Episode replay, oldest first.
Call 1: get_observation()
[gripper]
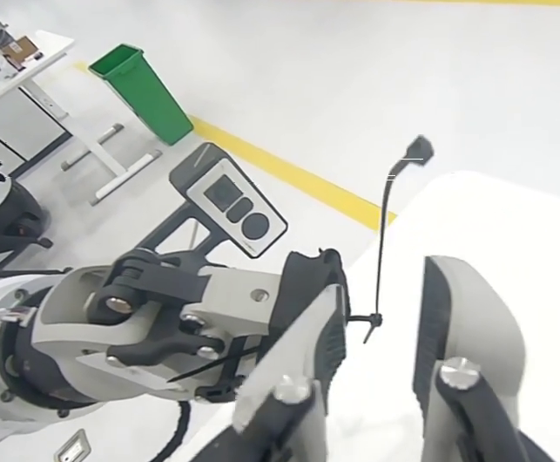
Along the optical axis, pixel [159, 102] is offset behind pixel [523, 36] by 2.6 ft.
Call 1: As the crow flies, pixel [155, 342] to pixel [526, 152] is 5.0 ft.
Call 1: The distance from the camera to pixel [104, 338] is 0.5 ft.
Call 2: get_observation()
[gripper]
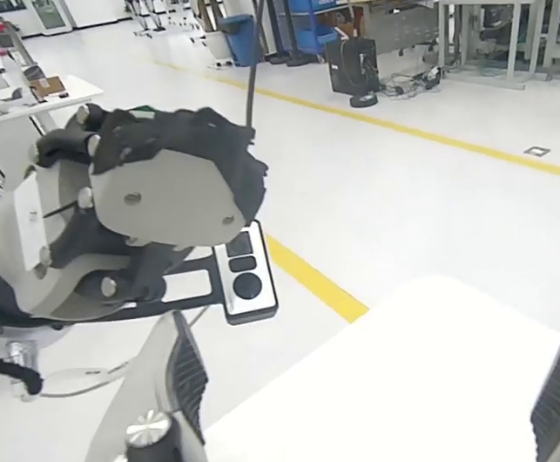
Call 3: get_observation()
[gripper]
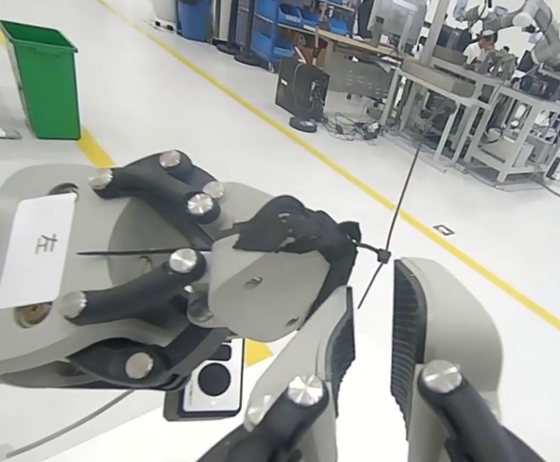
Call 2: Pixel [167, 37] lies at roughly 22.0 ft from the camera.
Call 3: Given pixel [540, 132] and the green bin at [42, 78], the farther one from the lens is pixel [540, 132].
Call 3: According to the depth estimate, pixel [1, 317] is 0.5 ft from the camera.
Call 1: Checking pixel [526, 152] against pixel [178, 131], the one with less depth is pixel [526, 152].
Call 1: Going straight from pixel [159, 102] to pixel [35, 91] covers 1.8 ft.
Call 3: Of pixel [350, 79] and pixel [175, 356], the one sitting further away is pixel [350, 79].
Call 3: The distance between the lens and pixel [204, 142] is 9.5 ft.
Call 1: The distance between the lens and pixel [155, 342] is 0.5 ft.
